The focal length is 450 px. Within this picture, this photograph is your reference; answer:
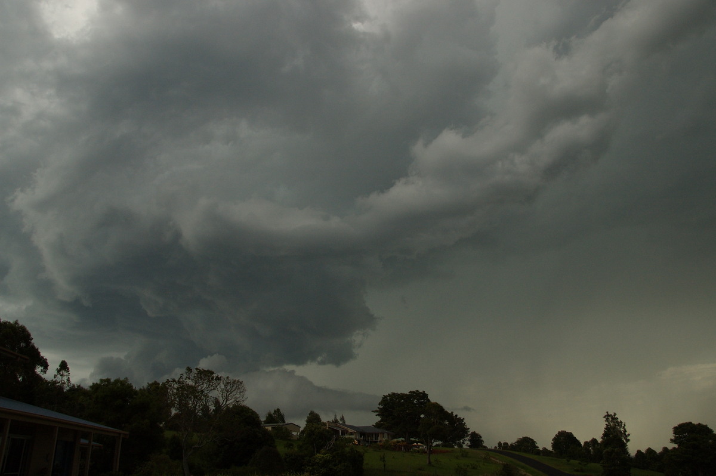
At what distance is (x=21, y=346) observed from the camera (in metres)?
54.5

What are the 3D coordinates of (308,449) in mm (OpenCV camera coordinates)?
(-5650, 24276, 51906)

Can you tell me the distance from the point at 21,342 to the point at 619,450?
76.9m

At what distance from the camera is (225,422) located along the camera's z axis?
46688 millimetres

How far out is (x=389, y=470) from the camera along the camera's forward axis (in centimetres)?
5112

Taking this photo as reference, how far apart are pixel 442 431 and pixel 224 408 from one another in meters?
30.8

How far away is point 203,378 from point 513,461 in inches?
1973

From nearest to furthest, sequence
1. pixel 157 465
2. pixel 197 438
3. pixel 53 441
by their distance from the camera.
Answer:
pixel 53 441 < pixel 157 465 < pixel 197 438

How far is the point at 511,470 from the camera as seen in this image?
50.3 metres

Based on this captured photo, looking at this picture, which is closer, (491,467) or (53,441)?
(53,441)

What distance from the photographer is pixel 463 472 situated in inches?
1986

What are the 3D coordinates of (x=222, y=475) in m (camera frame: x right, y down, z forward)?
(-12.82, 22.50, 42.91)

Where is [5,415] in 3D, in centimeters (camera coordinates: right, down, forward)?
(-1518, 764, 1945)

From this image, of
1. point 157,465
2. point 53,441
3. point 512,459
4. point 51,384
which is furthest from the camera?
point 512,459

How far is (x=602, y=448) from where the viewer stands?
7112cm

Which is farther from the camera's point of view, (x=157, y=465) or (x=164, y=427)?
(x=164, y=427)

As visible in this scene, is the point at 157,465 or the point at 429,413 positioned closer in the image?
the point at 157,465

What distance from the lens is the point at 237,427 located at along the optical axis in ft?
161

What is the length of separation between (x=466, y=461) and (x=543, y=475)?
1013cm

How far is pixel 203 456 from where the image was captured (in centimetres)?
5100

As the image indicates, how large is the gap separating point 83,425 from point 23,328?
38649 millimetres

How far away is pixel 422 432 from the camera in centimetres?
6353

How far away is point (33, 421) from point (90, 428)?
617cm
